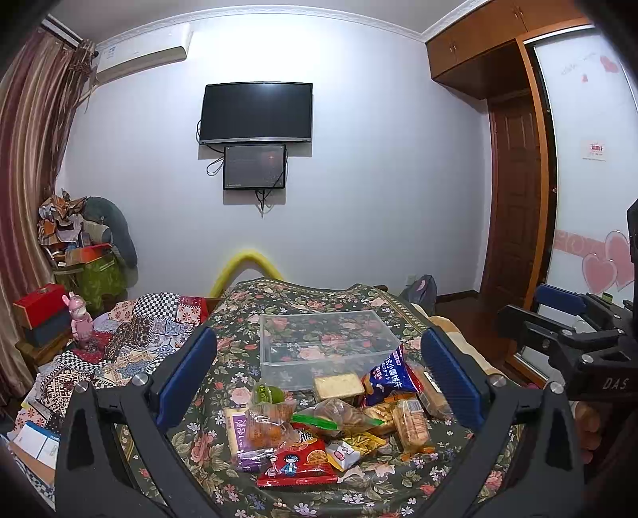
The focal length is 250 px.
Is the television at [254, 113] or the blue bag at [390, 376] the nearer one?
blue bag
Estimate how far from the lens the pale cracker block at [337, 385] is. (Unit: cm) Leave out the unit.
35.5
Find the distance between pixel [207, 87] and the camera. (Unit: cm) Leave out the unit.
119.6
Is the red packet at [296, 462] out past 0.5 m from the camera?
no
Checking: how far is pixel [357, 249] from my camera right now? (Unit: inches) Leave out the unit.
69.7
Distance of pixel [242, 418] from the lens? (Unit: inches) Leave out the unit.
11.4
